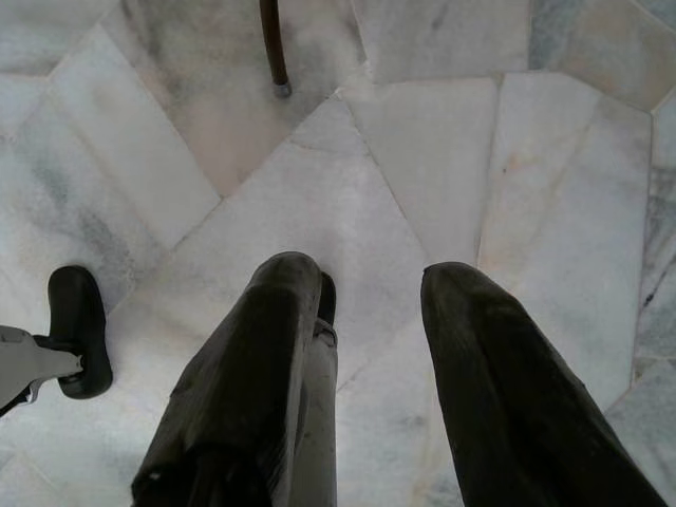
What's the range from the camera to the point at (x=406, y=39)? A rough figure will do. Answer: 25 in
How far is the point at (x=480, y=191) from where the picture was taken? A rough figure will do. Answer: 25 in
Is distance camera to the point at (x=462, y=31) smaller than 60 in? Answer: yes
How far does the point at (x=600, y=129) sit from the point at (x=83, y=262)? A rough figure will do. Answer: 32 in
What's the distance from my viewpoint to the point at (x=179, y=346)? A rough figure will do. Answer: 25 in
how far away is the point at (x=246, y=238) from the point at (x=406, y=39)
A rough figure will do. Answer: 15 in
How far from the camera would you say the point at (x=83, y=262) is? A rough figure will do. Answer: 25 in
